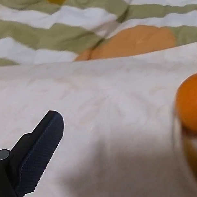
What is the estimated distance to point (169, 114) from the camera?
22.7 centimetres

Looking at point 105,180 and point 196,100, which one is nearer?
point 196,100

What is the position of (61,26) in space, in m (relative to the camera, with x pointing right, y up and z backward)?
(-0.090, 0.162, -0.438)

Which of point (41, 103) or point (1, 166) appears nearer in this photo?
point (1, 166)

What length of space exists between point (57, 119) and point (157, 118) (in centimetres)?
14.5

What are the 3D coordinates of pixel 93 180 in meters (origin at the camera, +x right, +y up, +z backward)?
(-0.009, -0.091, -0.208)

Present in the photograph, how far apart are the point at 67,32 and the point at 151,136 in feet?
1.031

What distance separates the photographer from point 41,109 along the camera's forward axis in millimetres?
238

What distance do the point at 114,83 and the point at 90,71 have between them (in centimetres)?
3.6

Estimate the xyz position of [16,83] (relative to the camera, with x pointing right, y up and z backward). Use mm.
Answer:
(-111, 15, -253)

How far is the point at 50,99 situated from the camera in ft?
0.796

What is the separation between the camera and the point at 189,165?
0.588 ft

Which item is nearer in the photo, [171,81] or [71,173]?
[71,173]

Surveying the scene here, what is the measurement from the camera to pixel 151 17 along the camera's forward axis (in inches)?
19.68

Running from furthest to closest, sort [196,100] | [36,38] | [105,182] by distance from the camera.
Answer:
1. [36,38]
2. [105,182]
3. [196,100]

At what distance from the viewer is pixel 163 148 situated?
8.43 inches

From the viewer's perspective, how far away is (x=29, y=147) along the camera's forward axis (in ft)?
0.286

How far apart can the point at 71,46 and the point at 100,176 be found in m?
0.302

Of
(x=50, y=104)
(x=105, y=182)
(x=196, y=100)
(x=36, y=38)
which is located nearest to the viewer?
(x=196, y=100)

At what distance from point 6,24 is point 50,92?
402mm

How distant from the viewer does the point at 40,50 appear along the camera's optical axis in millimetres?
439

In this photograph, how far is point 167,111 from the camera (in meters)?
0.228

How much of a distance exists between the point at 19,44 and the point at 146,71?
0.365m
